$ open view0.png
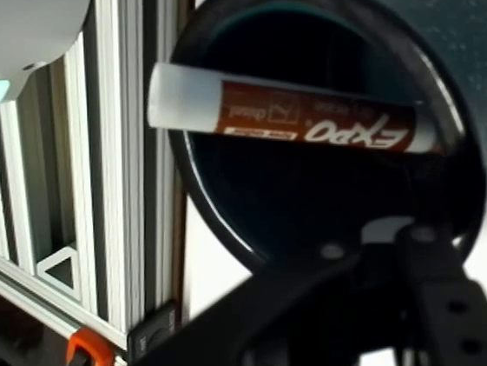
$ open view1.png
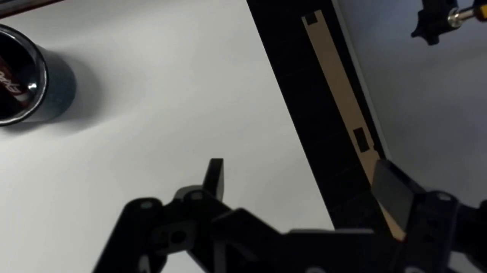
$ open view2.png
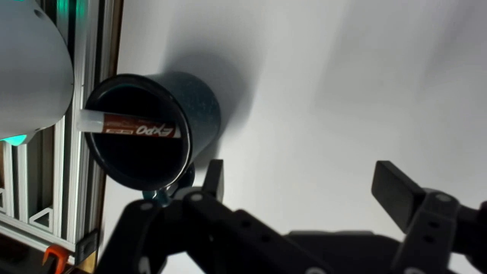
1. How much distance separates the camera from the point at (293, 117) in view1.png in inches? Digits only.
52.7
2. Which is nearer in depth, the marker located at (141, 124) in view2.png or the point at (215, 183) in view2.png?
point at (215, 183) in view2.png
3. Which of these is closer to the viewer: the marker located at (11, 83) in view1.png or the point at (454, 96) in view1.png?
marker located at (11, 83) in view1.png
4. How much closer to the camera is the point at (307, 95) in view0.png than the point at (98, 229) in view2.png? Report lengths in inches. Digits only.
8.4
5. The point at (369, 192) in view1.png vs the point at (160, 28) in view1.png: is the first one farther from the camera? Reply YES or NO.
YES.
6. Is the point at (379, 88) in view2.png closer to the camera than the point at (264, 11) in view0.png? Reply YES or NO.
NO.
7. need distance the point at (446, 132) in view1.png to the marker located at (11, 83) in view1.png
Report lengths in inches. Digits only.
47.0
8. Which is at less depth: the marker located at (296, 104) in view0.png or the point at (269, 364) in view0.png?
point at (269, 364) in view0.png
